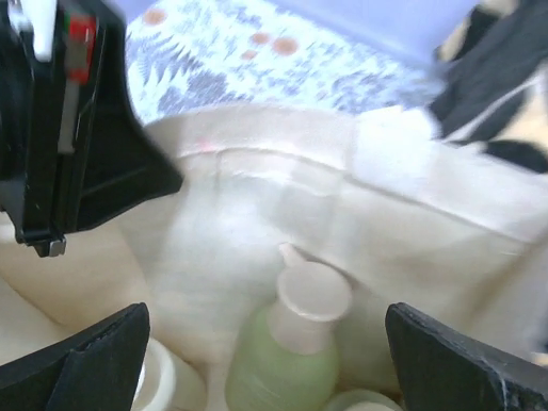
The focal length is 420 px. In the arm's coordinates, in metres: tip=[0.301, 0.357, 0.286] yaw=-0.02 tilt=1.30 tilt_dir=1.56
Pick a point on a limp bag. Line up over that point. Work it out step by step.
Limp bag: pixel (448, 231)
Going straight down, the gripper lands at: (284, 379)
Gap right in the image ≈ 0.086 m
Gap up in the image ≈ 0.053 m
Image right, in the arm's axes = (cos(yaw), sin(yaw)) = (cos(-0.02), sin(-0.02)) = (1.000, -0.020)
Image up, in the arm's axes = (-sin(yaw), cos(yaw)) = (0.020, 1.000)
Move = gap right × image right + gap up × image up = 0.086 × (1.000, -0.020) + 0.053 × (0.020, 1.000) = (0.087, 0.051) m
Goal = tip + move = (0.301, 0.357) + (0.087, 0.051) = (0.388, 0.408) m
Length of the move = √(0.087² + 0.051²) = 0.101 m
Lined up to begin with (within 0.02 m)? 0.101 ≥ 0.02, so no
